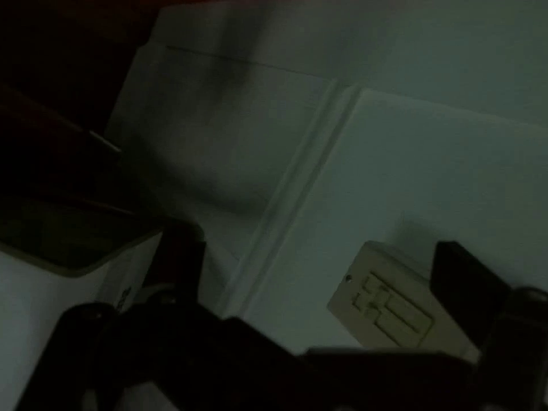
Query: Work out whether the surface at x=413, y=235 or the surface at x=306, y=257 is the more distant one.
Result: the surface at x=306, y=257
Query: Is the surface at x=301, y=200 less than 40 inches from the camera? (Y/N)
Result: Y
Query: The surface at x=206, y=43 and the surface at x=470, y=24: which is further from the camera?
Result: the surface at x=206, y=43
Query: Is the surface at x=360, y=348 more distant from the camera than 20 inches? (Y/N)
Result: N
